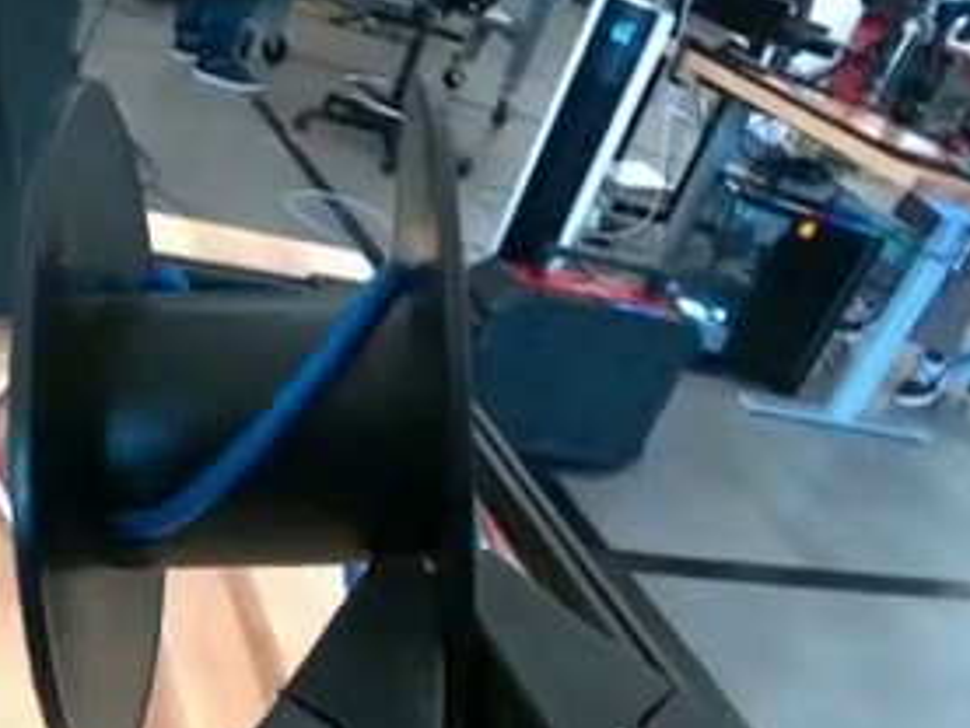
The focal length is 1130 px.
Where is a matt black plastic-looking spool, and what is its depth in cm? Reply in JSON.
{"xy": [145, 369], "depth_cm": 12.2}
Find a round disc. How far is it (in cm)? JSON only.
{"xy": [92, 603], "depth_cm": 11.8}
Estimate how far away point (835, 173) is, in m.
3.33
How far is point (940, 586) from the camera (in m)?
2.49
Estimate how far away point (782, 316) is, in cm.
317.2
